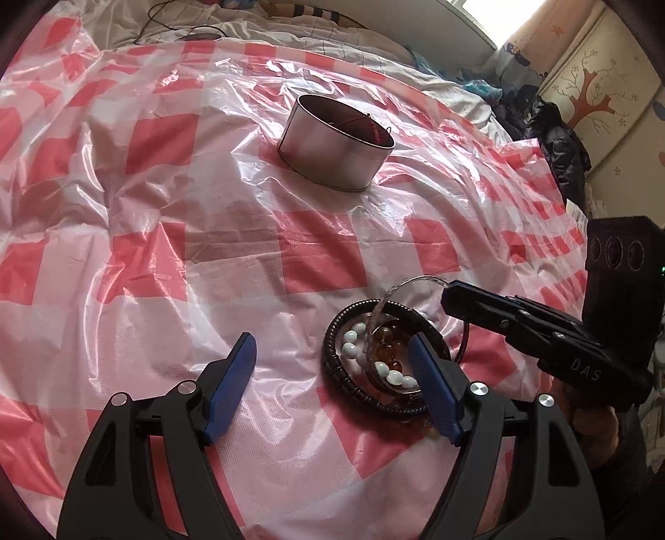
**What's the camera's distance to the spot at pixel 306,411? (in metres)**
0.107 m

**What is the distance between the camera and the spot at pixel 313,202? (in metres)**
0.176 m

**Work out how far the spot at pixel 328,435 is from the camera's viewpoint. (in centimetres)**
10.3 cm

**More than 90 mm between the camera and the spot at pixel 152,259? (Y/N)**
Y

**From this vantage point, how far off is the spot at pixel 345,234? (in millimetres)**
174 mm

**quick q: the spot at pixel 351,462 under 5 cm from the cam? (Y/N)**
N

